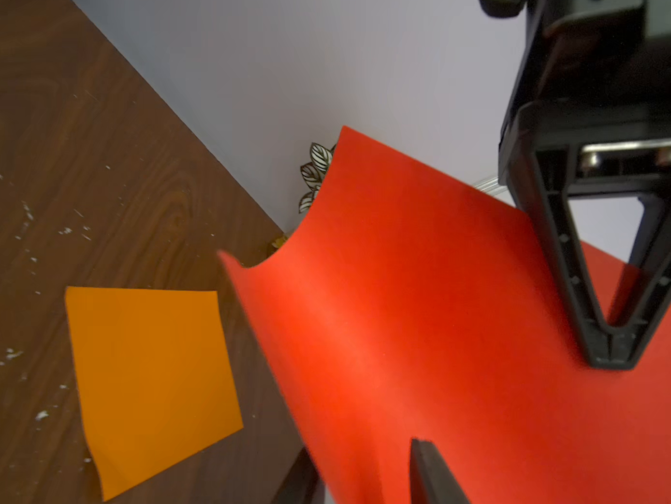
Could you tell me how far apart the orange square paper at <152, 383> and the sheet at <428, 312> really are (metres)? About 0.388 metres.
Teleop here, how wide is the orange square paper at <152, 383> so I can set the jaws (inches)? About 8.1 inches.
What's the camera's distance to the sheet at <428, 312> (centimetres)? About 14.3 centimetres.
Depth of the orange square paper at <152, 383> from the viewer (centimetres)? About 39.3 centimetres.
